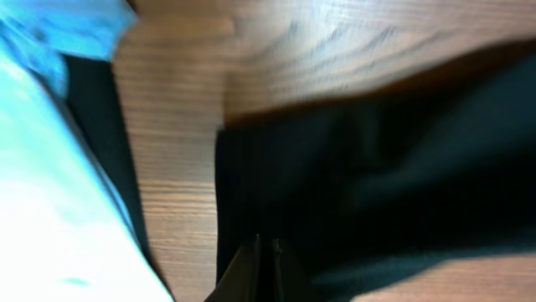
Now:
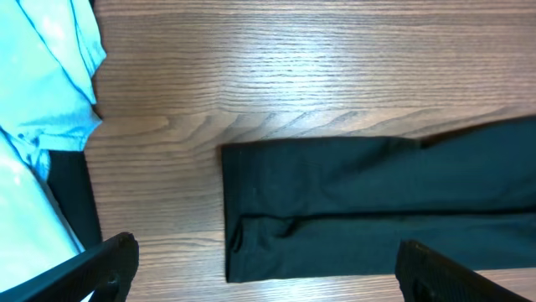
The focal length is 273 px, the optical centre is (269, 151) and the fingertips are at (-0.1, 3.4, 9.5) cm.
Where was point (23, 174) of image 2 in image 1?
[30, 85]
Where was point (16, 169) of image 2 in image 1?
[18, 77]
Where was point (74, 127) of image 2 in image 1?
[97, 21]
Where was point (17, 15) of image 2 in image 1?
out of view
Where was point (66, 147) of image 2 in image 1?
[86, 50]
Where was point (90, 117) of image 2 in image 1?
[120, 6]
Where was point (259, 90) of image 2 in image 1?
out of view
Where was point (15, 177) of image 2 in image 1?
[18, 89]
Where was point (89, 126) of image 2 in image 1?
[118, 22]
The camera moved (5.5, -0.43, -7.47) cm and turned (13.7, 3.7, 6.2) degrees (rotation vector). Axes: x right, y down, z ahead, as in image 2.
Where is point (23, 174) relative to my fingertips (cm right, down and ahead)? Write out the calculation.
Match in image 1: (30, 85)
Lens distortion: small
Corrected for the turn = (30, 85) rotated by (-13.7, -3.7, -6.2) degrees = (-1, 178)
Shift in x = -1 - 23 = -24 px
Pixels from centre = -1 - 269 = -270 px
Depth = (focal length * move right - pixels from centre * move ahead) / shift = (273 * 5.5 - (-270) * (-7.47)) / (-24) = (1501.5 - 2016.9) / (-24) = -515.4 / (-24) = 21.5 cm
Right of the camera: about -19.6 cm
Down from the camera: about 1.8 cm
From the fingertips = (right, down, depth) - fingertips = (-19.6, 1.8, 21.5) - (-0.1, 3.4, 9.5) = (-19.5, -1.6, 12.0) cm
Between the fingers? no
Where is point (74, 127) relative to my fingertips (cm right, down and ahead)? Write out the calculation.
Match in image 1: (97, 21)
Lens distortion: small
Corrected for the turn = (97, 21) rotated by (-13.7, -3.7, -6.2) degrees = (76, 109)
Shift in y = 109 - 127 = -18 px
Pixels from centre = 109 - 151 = -42 px
Depth = (focal length * move down - pixels from centre * move ahead) / shift = (273 * (-0.43) - (-42) * (-7.47)) / (-18) = (-117.39 - 313.74) / (-18) = -431.13 / (-18) = 24.0 cm
Right of the camera: about -17.4 cm
Down from the camera: about -2.2 cm
From the fingertips = (right, down, depth) - fingertips = (-17.4, -2.2, 24.0) - (-0.1, 3.4, 9.5) = (-17.3, -5.6, 14.5) cm
Between the fingers? no
